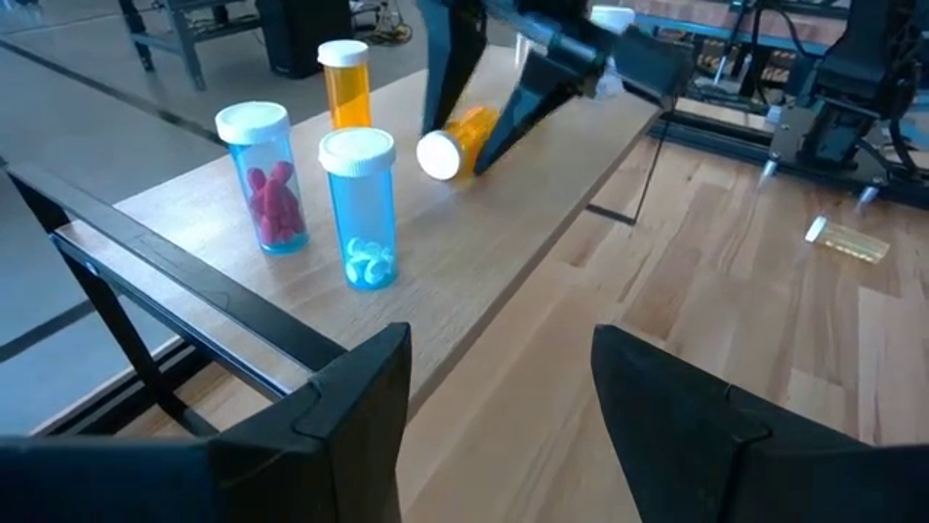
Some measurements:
> open gripper how much for the yellow bottle @ [450, 146]?
1.0 inches
> Looking at this picture, how long is the yellow bottle @ [450, 146]?
1.9 inches
> Not the length, the width: how wide is the white cap @ [253, 122]?
1.0 inches
